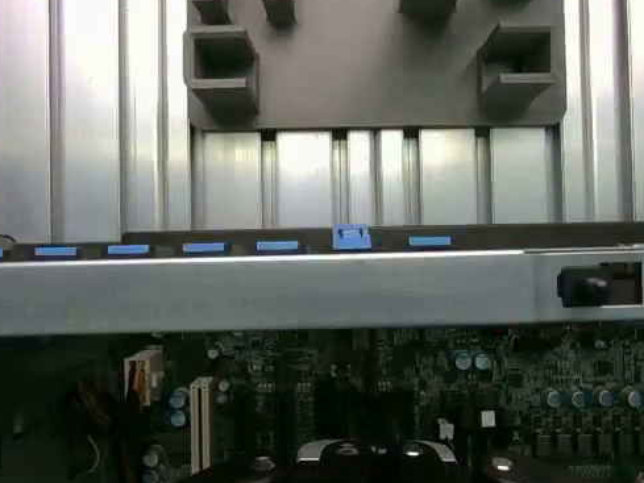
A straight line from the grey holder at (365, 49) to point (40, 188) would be 8 in long.
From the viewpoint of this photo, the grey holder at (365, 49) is 11 in away.
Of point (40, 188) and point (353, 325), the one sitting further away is point (40, 188).
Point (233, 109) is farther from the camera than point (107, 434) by 3 in.
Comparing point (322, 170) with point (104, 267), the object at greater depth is point (322, 170).
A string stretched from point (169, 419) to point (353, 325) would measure 7 in.
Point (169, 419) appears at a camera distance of 11 in.
